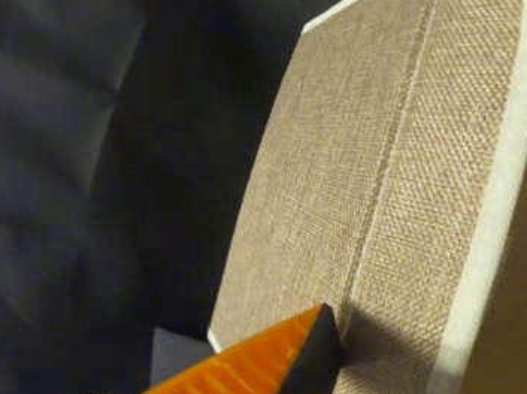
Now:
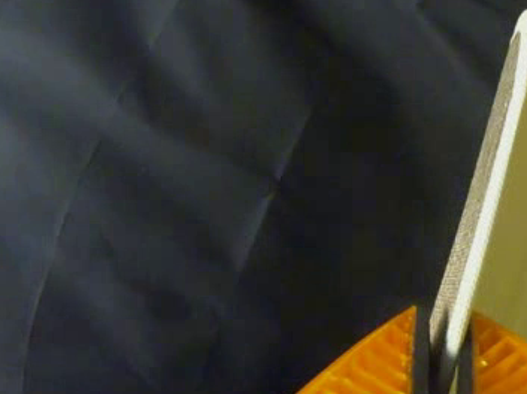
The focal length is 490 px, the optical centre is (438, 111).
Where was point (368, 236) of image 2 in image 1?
[208, 148]
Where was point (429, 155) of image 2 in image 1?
[267, 63]
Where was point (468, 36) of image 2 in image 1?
out of view
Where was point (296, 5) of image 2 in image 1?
out of view
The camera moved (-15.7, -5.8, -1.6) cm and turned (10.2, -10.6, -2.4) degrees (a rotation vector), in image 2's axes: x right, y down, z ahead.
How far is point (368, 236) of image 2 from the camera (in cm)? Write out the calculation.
In image 1: (208, 148)
Lens distortion: too large to triangulate
Depth ≈ 100.5 cm
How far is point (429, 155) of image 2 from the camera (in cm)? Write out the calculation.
In image 1: (267, 63)
Lens distortion: too large to triangulate
Depth ≈ 110.7 cm
